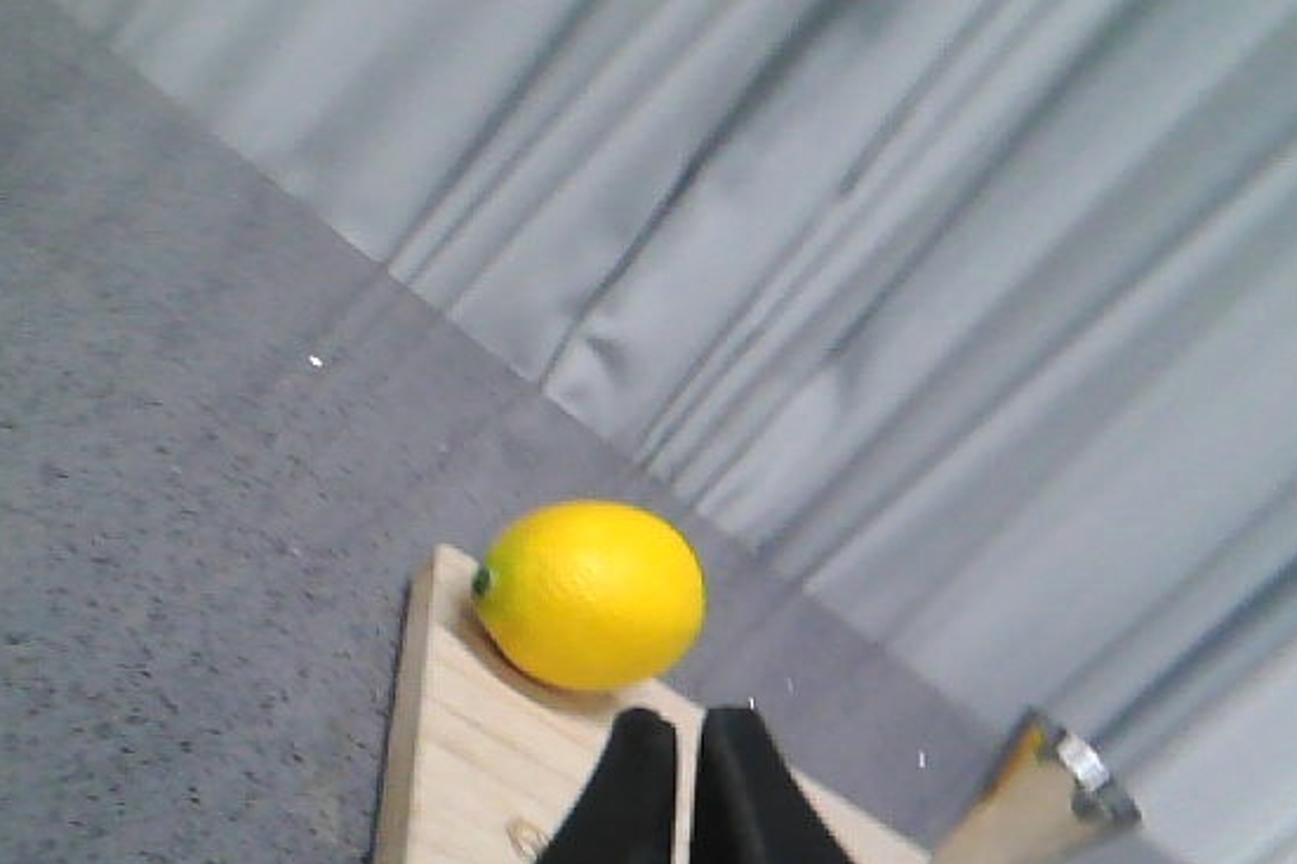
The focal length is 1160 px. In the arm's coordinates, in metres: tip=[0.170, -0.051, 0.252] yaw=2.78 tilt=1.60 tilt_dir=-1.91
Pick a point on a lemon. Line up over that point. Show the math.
Lemon: at (594, 594)
Where the gripper would land: below the image
Gap right in the image ~ 0.044 m
Gap up in the image ~ 0.242 m
Image right, in the arm's axes = (cos(yaw), sin(yaw)) = (cos(2.78), sin(2.78)) = (-0.935, 0.354)
Image up, in the arm's axes = (-sin(yaw), cos(yaw)) = (-0.354, -0.935)
Move = gap right * image right + gap up * image up = 0.044 * (-0.935, 0.354) + 0.242 * (-0.354, -0.935) = (-0.127, -0.211) m
Goal = tip + move = (0.170, -0.051) + (-0.127, -0.211) = (0.043, -0.262) m
Distance to move = sqrt((-0.127)**2 + (-0.211)**2) = 0.246 m
Lined up to begin with (within 0.02 m)? 0.246 >= 0.02, so no
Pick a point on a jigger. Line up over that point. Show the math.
Jigger: at (1022, 820)
Where the gripper would land: below the image
Gap right in the image ~ 0.173 m
Gap up in the image ~ 0.195 m
Image right, in the arm's axes = (cos(yaw), sin(yaw)) = (cos(2.78), sin(2.78)) = (-0.935, 0.354)
Image up, in the arm's axes = (-sin(yaw), cos(yaw)) = (-0.354, -0.935)
Move = gap right * image right + gap up * image up = 0.173 * (-0.935, 0.354) + 0.195 * (-0.354, -0.935) = (-0.231, -0.121) m
Goal = tip + move = (0.170, -0.051) + (-0.231, -0.121) = (-0.061, -0.172) m
Distance to move = sqrt((-0.231)**2 + (-0.121)**2) = 0.261 m
Lined up to begin with (within 0.02 m)? 0.261 >= 0.02, so no
